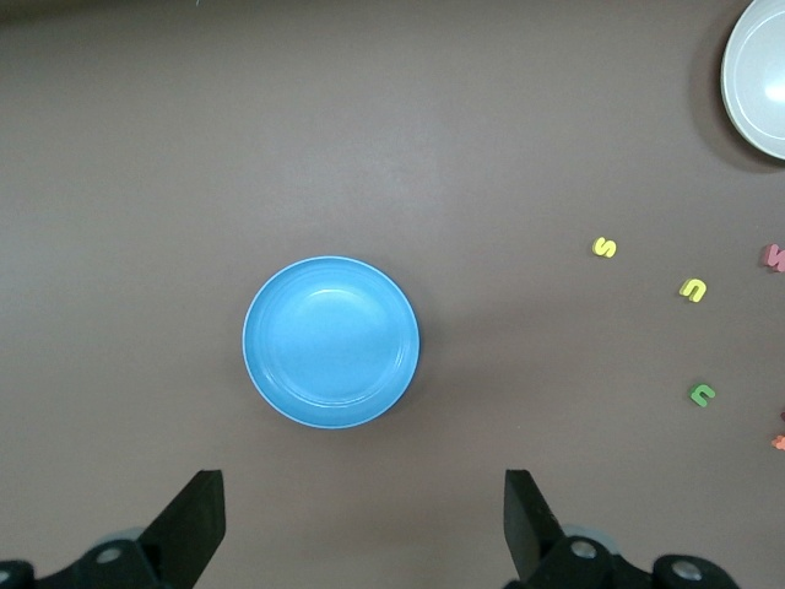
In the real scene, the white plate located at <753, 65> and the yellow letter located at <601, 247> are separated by 25.1 centimeters, point to point.
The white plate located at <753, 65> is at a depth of 51.6 centimeters.
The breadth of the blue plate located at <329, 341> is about 19.8 centimeters.
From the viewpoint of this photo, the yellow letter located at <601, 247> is 54.6 centimeters away.
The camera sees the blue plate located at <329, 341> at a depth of 55.0 centimeters.
